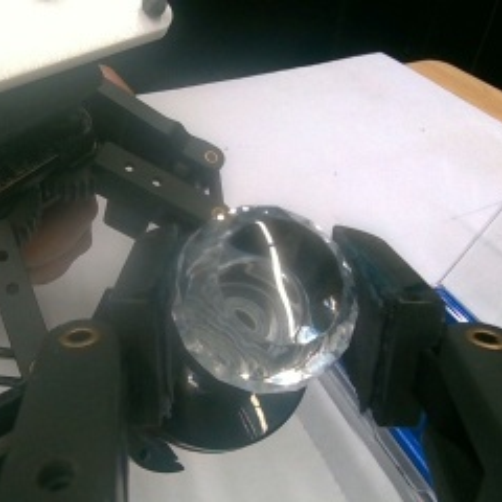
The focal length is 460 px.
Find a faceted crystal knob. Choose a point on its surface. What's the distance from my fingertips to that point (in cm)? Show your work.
Where the fingertips would meet: at (254, 277), depth ≈ 11.2 cm
Faceted crystal knob: at (264, 308), depth ≈ 8.3 cm
Forward = object depth − fingertip depth = 8.3 − 11.2 = -2.9 cm
Right of the fingertips ≈ 0.0 cm
Down from the fingertips ≈ 0.4 cm
Total distance = √(forward² + right² + down²) = √((-2.9)² + 0.0² + 0.4²) = 2.9 cm
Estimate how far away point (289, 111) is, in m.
0.445
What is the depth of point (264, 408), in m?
0.102
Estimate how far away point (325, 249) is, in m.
0.090
